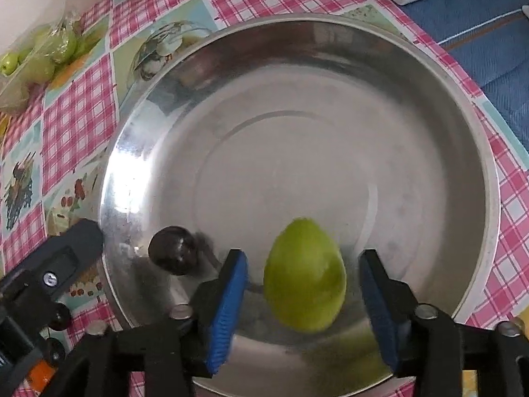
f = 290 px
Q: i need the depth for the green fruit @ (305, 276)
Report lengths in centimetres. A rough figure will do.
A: 12 centimetres, roughly.
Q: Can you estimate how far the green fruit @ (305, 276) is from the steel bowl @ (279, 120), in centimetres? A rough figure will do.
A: Roughly 11 centimetres.
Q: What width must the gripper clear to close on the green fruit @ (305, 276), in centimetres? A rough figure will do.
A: Roughly 4 centimetres.
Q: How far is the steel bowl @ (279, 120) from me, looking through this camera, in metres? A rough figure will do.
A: Roughly 0.18 metres.
